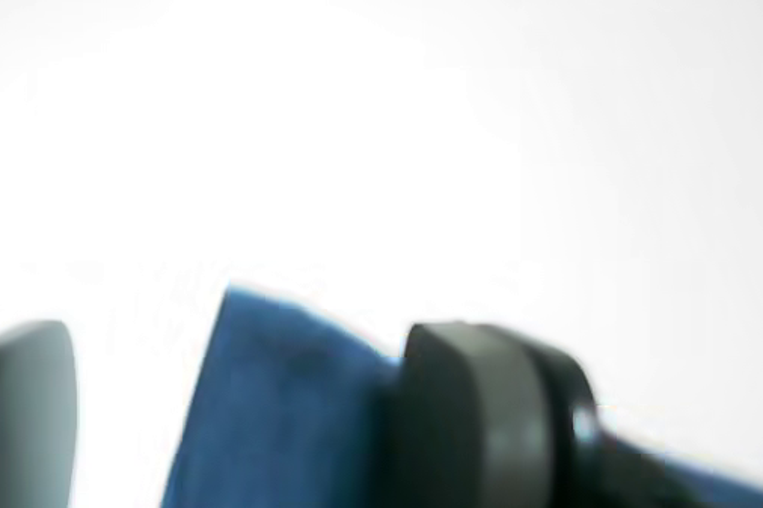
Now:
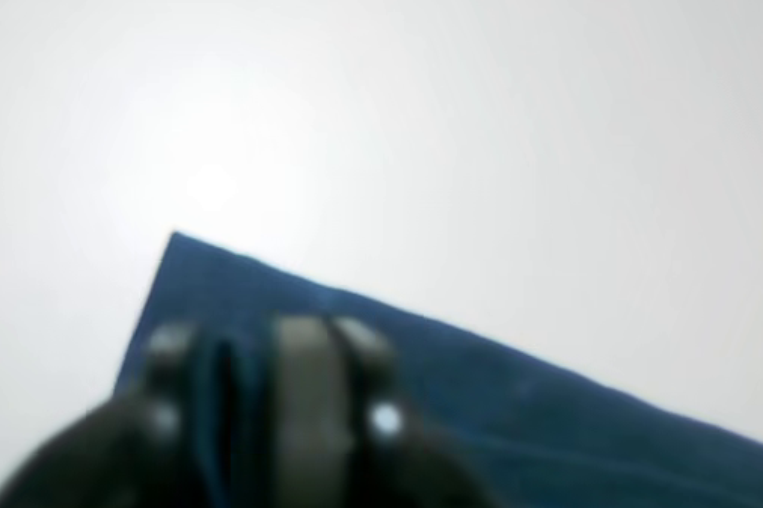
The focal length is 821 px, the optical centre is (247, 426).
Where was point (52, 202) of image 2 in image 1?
out of view
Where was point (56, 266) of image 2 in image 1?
out of view
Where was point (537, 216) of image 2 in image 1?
out of view
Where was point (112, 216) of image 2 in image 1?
out of view
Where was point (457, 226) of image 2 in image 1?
out of view
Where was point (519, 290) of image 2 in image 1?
out of view
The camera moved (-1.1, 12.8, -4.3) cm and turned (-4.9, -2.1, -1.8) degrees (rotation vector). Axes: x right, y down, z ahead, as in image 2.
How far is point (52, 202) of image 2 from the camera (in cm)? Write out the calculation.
Same point in image 1: out of view, so can't triangulate
Estimated depth ≈ 16.0 cm
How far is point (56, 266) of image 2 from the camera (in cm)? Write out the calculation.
Same point in image 1: out of view, so can't triangulate
Estimated depth ≈ 15.8 cm
